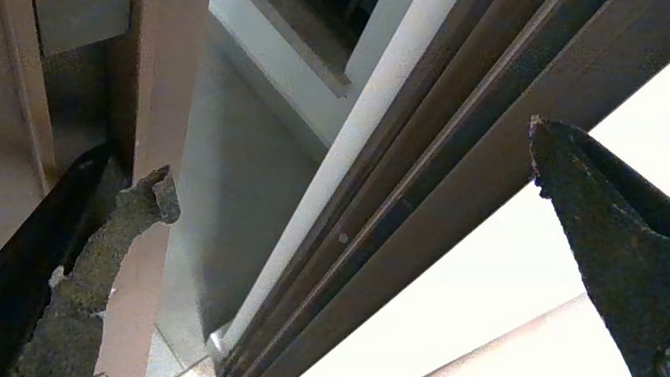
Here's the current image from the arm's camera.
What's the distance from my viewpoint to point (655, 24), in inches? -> 10.2 in or so.
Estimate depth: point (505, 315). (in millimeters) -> Point (505, 315) sits about 499 mm away.
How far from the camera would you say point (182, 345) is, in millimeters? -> 1111 mm from the camera.
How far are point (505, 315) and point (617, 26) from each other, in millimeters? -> I'd say 303 mm.
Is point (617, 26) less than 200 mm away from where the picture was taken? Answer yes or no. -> no
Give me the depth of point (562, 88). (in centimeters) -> 30.2 cm or so.
